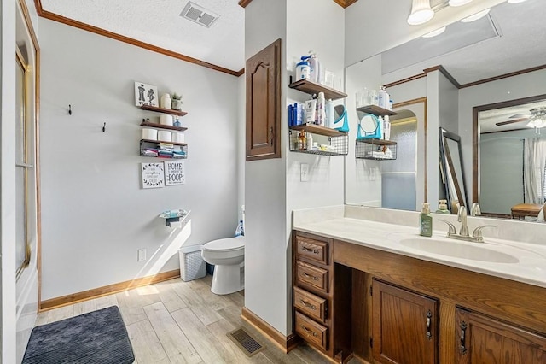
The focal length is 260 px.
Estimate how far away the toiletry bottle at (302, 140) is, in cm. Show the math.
Opposite edges: (301, 130), (302, 149)
Physical size ≈ 13.3 cm
Apparent size = √((302 - 301)² + (149 - 130)²) = 19 px
Depth = focal length × physical size / apparent size = 260 × 13.3 / 19 = 182.0 cm
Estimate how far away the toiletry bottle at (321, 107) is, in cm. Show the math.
Opposite edges: (321, 92), (321, 125)
Physical size ≈ 23.6 cm
Apparent size = 125 - 92 = 33 px
Depth = focal length × physical size / apparent size = 260 × 23.6 / 33 = 185.9 cm
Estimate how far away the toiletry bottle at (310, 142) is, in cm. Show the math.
Opposite edges: (309, 133), (310, 150)
Physical size ≈ 11.6 cm
Apparent size = √((310 - 309)² + (150 - 133)²) = 17 px
Depth = focal length × physical size / apparent size = 260 × 11.6 / 17 = 177.4 cm
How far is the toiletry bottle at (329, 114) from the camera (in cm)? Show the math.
Opposite edges: (330, 100), (329, 128)
Physical size ≈ 20.4 cm
Apparent size = √((330 - 329)² + (128 - 100)²) = 28 px
Depth = focal length × physical size / apparent size = 260 × 20.4 / 28 = 189.4 cm
